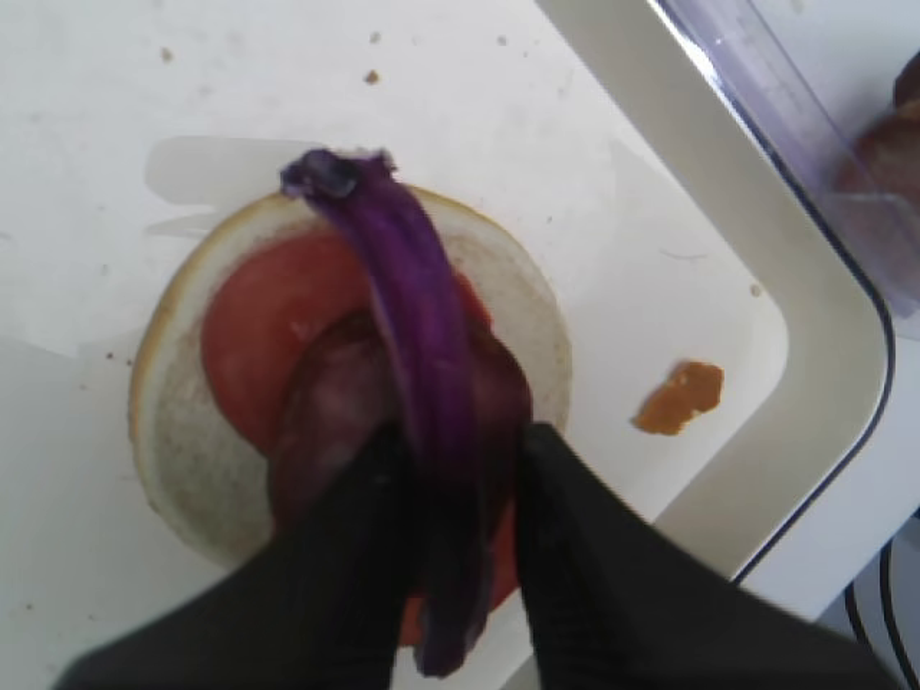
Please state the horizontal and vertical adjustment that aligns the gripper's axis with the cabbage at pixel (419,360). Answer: Left by 7 millimeters and up by 26 millimeters
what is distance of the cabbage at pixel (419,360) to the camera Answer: 103 millimeters
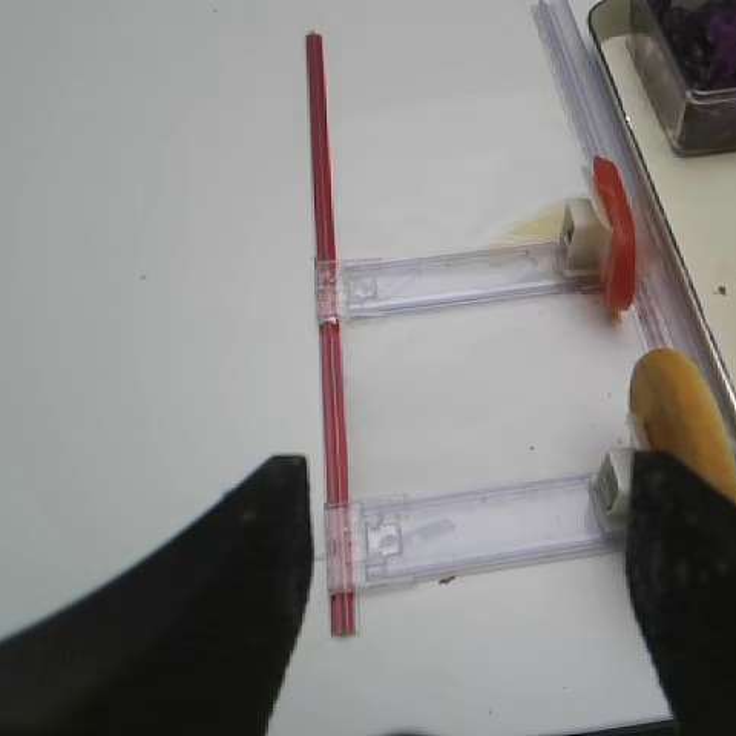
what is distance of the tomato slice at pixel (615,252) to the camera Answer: 358 millimeters
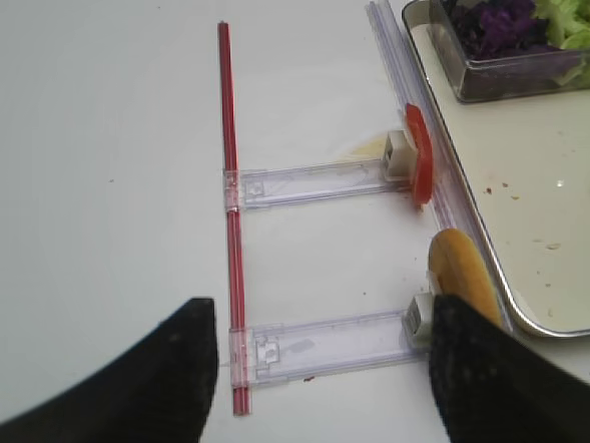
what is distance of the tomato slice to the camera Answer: 354 millimeters
